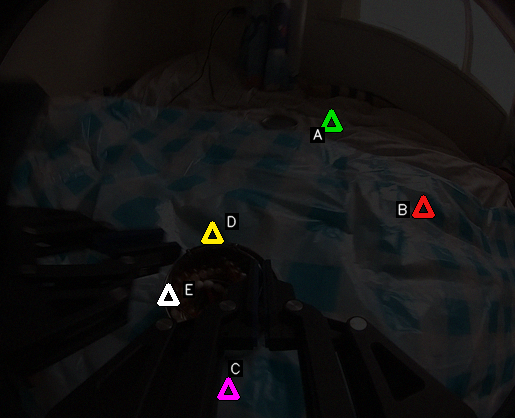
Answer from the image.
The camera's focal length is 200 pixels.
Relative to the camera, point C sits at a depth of 11.0 centimeters.
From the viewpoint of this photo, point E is 14.0 centimeters away.
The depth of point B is 28.0 centimeters.
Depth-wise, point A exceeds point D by 31.1 centimeters.
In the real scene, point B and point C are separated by 40.0 centimeters, point to point.
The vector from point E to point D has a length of 10.8 centimeters.
